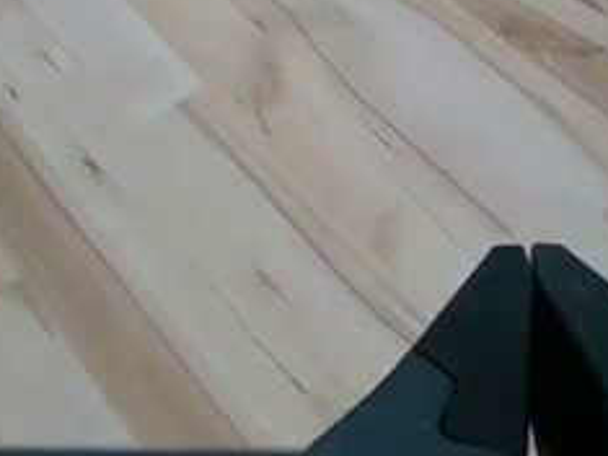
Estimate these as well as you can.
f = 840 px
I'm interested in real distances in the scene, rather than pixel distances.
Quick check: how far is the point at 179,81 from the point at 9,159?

About 9.9 centimetres

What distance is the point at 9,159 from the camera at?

About 48.6 centimetres

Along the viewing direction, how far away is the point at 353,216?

About 41.8 centimetres

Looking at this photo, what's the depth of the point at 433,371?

About 7.2 centimetres

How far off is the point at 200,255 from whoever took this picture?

About 42.9 centimetres

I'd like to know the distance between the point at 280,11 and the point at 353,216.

About 14.4 centimetres

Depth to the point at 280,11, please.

About 48.9 centimetres

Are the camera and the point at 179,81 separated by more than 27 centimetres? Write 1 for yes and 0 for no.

1

